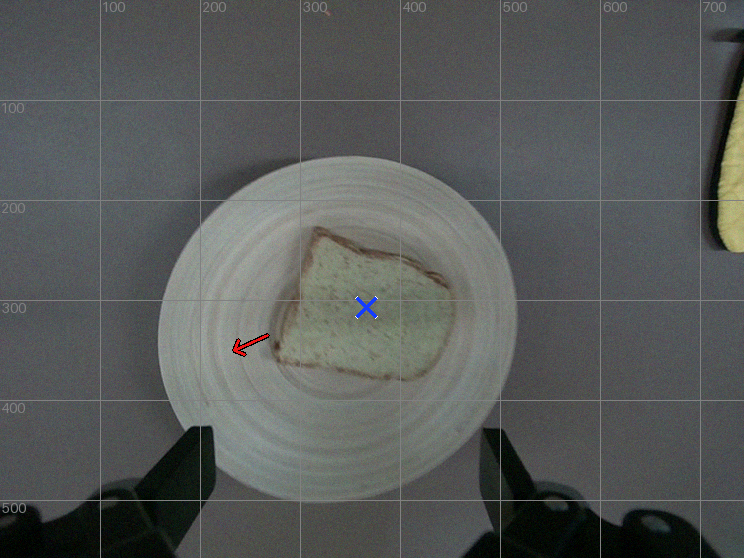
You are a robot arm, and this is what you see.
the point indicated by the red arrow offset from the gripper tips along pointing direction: 206 mm
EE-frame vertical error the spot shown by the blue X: 24 mm up
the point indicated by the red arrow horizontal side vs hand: left
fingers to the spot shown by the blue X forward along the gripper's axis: 218 mm
